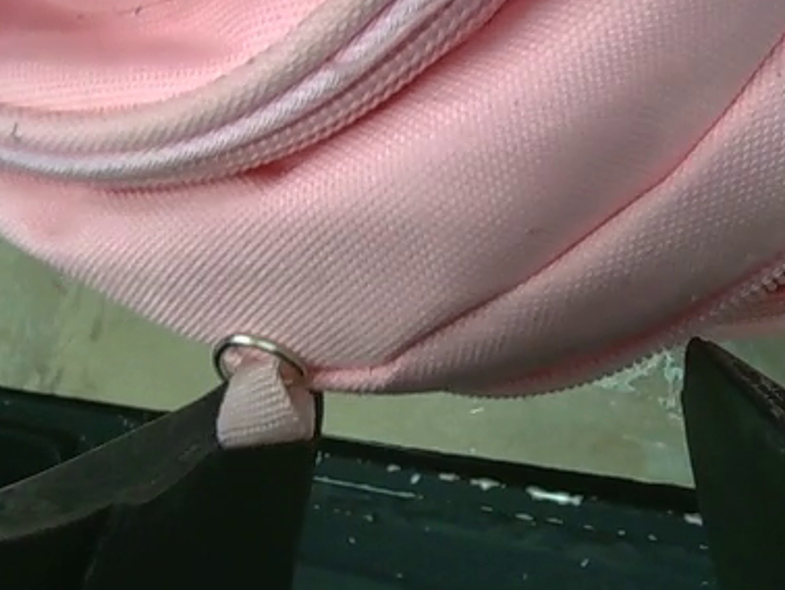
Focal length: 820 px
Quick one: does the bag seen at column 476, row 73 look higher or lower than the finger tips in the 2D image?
Higher.
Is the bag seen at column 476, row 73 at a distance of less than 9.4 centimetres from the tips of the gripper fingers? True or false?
True.
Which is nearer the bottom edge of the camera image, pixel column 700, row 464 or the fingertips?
Pixel column 700, row 464.
